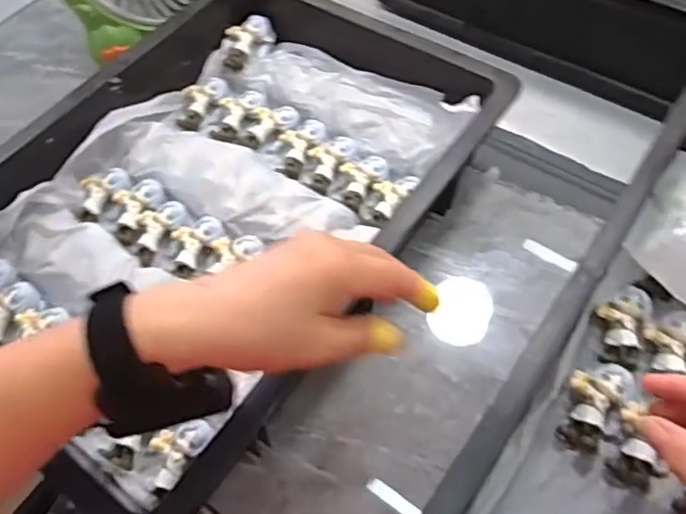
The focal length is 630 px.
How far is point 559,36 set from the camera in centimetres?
63.0

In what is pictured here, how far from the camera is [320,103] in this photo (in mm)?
579

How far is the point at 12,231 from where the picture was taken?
50.1cm

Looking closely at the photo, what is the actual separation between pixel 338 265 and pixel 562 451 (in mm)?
238

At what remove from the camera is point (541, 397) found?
0.43 m

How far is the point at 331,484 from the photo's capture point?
436 mm

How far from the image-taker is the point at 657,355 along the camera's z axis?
46.6 cm

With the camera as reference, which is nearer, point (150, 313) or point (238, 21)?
point (150, 313)

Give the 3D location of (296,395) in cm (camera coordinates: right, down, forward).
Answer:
(-3.5, 10.0, 46.5)

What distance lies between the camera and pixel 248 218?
0.52m

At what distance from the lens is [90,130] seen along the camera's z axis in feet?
1.69

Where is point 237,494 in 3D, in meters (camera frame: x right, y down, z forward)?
(-0.072, 0.160, 0.433)

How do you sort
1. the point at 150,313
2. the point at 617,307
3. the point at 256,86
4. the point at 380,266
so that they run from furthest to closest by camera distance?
1. the point at 256,86
2. the point at 617,307
3. the point at 380,266
4. the point at 150,313

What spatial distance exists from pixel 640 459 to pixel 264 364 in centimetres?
27.2

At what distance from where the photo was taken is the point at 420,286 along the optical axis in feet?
1.09

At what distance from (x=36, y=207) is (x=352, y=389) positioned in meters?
0.30

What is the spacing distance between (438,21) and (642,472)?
18.31 inches

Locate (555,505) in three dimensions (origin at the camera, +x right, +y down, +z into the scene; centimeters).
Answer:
(13.3, 15.6, 42.2)

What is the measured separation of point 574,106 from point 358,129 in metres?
0.22

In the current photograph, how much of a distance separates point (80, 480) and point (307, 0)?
0.47m

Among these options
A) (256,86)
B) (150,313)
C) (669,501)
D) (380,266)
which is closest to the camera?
(150,313)

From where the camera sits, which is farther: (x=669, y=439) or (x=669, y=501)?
(x=669, y=501)

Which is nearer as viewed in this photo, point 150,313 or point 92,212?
point 150,313
